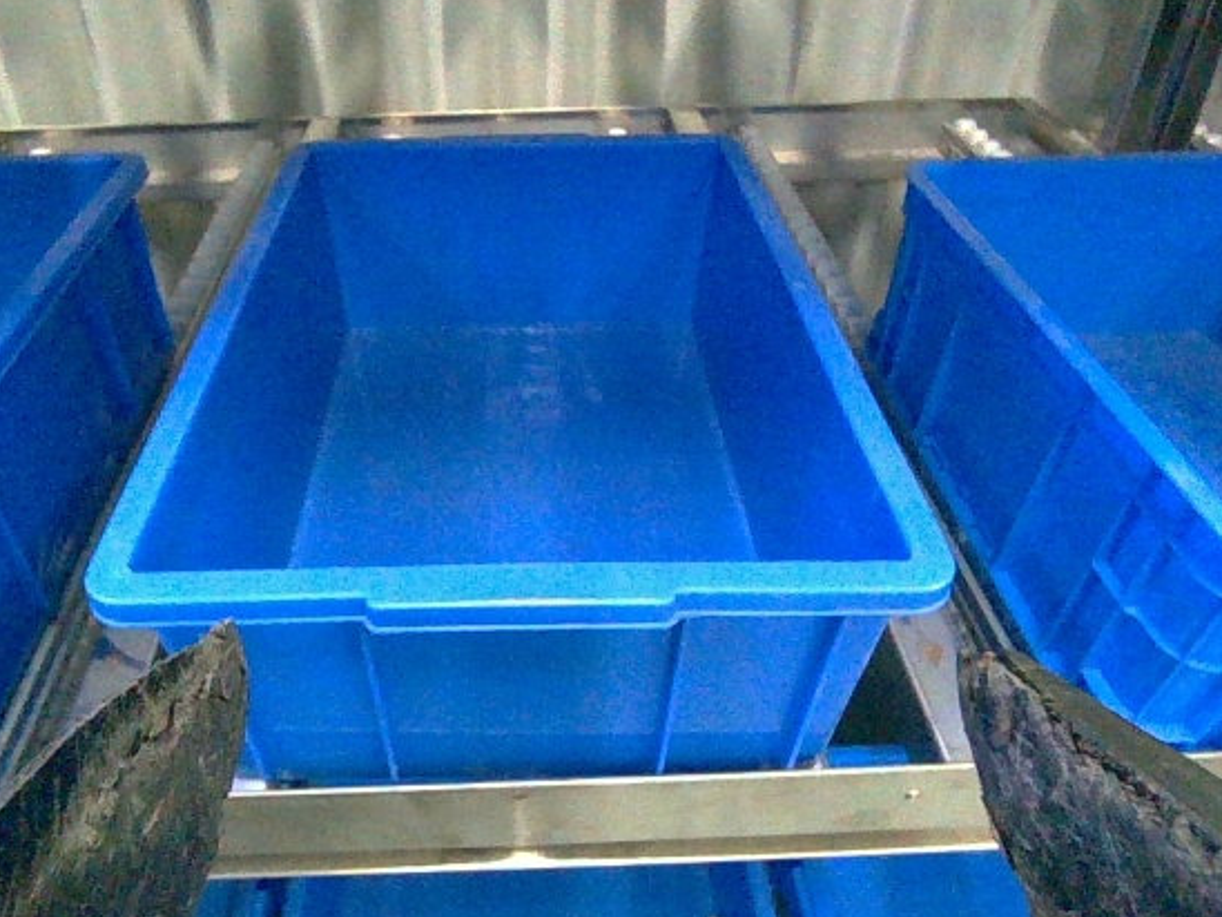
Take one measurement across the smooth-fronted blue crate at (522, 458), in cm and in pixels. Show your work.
True size ≈ 34.2 cm
Edge pixels: (136, 467), (898, 447)
Size in pixels = √((898 - 136)² + (467 - 447)²) = 762 px
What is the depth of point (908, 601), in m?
0.340
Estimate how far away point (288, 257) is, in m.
0.614
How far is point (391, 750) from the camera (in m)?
0.417
